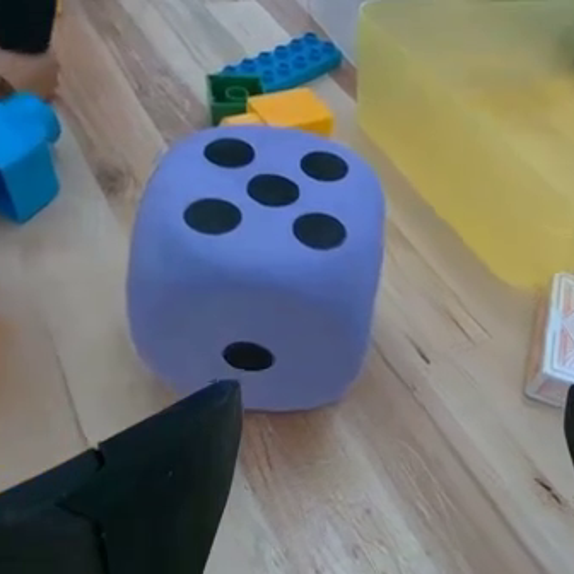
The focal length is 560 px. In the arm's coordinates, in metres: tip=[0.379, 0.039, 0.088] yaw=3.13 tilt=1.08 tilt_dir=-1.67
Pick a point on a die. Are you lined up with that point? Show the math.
Die: at (253, 272)
Spot straight below the gripper: (337, 562)
Offset right in the picture ≈ -0.036 m
Offset up in the picture ≈ 0.055 m
Picture right, in the arm's axes = (cos(yaw), sin(yaw)) = (cos(3.13), sin(3.13)) = (-1.000, 0.012)
Picture up, in the arm's axes = (-sin(yaw), cos(yaw)) = (-0.012, -1.000)
Move = offset right · picture right + offset up · picture up = -0.036 · (-1.000, 0.012) + 0.055 · (-0.012, -1.000) = (0.035, -0.055) m
New position = tip + move = (0.379, 0.039) + (0.035, -0.055) = (0.414, -0.016) m
Length of the move = √(0.035² + (-0.055)²) = 0.065 m
Lined up (within 0.02 m)? 0.065 ≥ 0.02, so no
